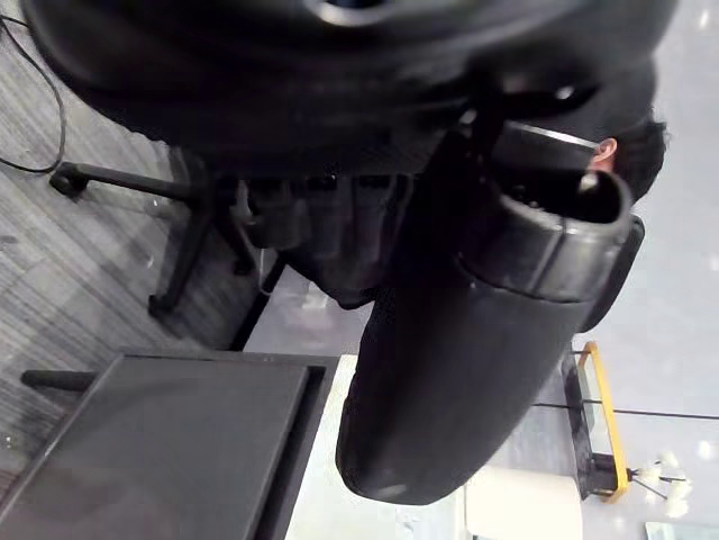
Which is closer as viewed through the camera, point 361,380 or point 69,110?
point 361,380

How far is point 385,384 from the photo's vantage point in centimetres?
6.1

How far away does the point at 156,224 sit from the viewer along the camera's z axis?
0.860 metres

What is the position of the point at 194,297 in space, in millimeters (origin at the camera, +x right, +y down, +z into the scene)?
(-515, 41, 970)

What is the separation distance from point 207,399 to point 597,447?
2.151ft

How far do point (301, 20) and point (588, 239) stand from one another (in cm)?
4.2

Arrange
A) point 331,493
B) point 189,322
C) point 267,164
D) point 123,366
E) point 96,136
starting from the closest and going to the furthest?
point 267,164 → point 331,493 → point 123,366 → point 96,136 → point 189,322

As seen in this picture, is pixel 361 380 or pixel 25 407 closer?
pixel 361 380

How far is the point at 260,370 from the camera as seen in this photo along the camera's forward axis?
43.9cm

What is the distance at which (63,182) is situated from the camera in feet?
2.146

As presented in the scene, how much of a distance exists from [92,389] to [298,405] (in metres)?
0.346

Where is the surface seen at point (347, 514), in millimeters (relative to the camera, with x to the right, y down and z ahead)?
(-25, 199, 294)

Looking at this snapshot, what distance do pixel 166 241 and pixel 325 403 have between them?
741 mm

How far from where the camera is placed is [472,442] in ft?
0.200

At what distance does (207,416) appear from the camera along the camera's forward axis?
40.9cm

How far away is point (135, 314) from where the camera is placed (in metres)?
0.803

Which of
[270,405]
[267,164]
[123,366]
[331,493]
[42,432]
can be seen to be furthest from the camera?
[42,432]

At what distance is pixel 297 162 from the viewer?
0.062 m

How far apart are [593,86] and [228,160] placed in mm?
57

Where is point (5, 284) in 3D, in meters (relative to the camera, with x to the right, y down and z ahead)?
(-0.637, 0.001, 0.575)

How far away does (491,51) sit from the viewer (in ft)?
0.135

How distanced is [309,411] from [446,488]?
0.338 meters

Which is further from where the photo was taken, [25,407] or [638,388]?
[638,388]
